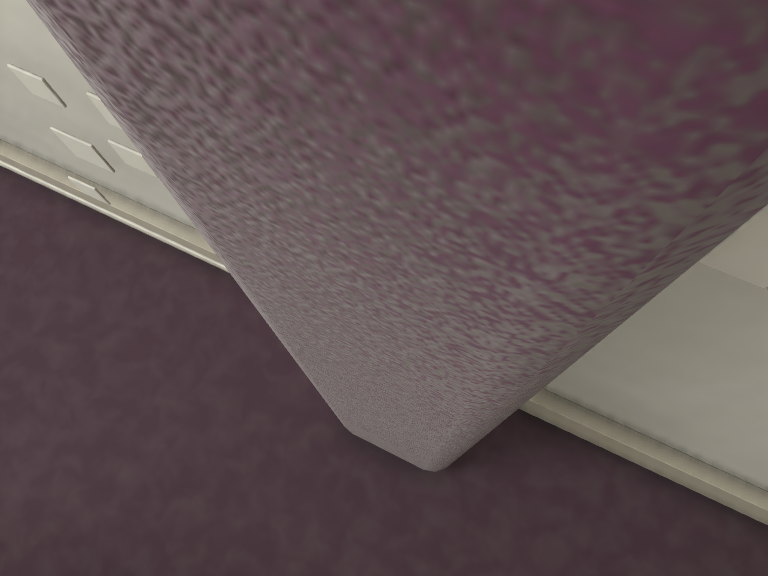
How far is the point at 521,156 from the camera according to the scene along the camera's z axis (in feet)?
0.379

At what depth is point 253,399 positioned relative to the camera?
113.3cm

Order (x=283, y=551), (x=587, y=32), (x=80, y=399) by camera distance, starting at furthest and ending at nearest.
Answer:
(x=80, y=399), (x=283, y=551), (x=587, y=32)

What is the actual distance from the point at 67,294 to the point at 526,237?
1276 mm

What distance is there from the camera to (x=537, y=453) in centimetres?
108.4

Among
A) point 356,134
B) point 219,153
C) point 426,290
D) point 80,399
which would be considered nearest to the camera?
point 356,134

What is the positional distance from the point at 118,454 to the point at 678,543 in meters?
1.018

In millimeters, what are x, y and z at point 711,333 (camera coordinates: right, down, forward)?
(324, 45, 586)

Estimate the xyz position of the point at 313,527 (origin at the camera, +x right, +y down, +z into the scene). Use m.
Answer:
(-0.125, 0.426, 1.052)

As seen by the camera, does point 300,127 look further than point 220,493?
No

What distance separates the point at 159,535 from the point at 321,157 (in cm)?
108.8

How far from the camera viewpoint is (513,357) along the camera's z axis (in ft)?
0.781

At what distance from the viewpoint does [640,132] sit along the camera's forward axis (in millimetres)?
96

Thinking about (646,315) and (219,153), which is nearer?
(219,153)

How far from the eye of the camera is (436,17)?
9.4 cm

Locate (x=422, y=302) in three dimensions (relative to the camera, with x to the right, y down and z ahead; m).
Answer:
(0.014, 0.005, 0.223)

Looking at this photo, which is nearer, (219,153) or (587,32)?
(587,32)

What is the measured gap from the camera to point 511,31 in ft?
0.293

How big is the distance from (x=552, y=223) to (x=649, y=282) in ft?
0.147

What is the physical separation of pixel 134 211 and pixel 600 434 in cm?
96.1

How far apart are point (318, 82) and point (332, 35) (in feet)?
0.054

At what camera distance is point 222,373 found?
1152 mm

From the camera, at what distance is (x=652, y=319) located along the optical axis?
2.025 feet
